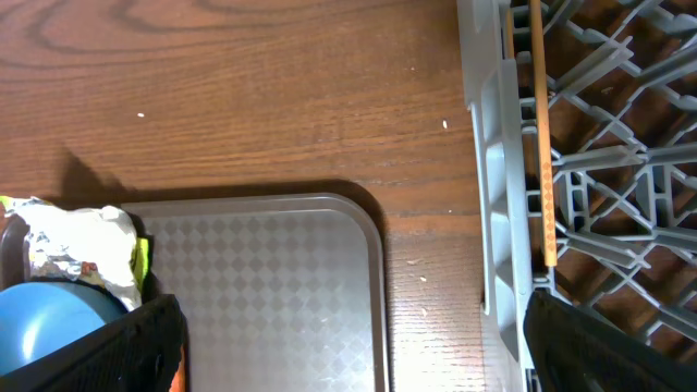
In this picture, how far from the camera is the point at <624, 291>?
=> about 24.8 cm
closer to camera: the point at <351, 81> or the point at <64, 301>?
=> the point at <351, 81>
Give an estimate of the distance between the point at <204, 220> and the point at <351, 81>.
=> about 18.6 cm
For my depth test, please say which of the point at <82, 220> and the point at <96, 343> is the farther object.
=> the point at <82, 220>
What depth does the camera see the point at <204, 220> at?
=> about 33.2 cm
